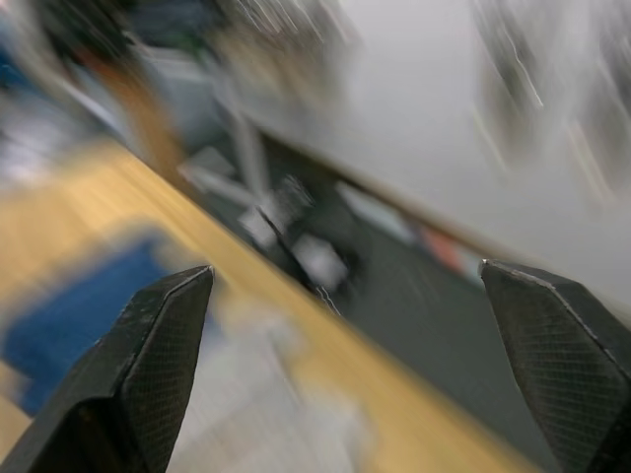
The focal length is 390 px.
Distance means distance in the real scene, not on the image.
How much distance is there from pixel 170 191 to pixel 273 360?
333 mm

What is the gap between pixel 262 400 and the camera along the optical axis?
29.4cm

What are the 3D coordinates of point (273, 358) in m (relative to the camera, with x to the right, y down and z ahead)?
(-0.035, 0.103, 0.320)

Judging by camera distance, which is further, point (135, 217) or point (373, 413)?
point (135, 217)

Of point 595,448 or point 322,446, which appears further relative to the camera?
point 322,446

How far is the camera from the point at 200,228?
1.553 feet

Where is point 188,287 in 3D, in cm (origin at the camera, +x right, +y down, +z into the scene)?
(-2.9, 1.2, 8.8)

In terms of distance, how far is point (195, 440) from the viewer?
274 millimetres

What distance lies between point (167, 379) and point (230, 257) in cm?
35.8

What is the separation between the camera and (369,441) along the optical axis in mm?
267

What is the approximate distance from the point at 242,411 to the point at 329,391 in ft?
0.222

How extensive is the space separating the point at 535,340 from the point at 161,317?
7.6 cm

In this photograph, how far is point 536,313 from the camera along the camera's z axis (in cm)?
8.0

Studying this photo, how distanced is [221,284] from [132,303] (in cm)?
32.5

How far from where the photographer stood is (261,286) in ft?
1.271

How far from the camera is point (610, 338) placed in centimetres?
6.3

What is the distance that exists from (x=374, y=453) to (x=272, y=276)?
192mm

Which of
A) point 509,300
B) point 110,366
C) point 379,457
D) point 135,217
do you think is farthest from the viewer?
point 135,217

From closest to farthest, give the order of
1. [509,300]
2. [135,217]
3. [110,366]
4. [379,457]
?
[110,366] → [509,300] → [379,457] → [135,217]

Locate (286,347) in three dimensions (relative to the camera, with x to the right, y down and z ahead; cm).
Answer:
(-2.5, 9.6, 32.8)

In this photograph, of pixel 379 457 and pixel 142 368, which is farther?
pixel 379 457

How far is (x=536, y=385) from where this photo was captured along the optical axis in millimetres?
80

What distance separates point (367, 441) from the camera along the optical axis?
10.52 inches
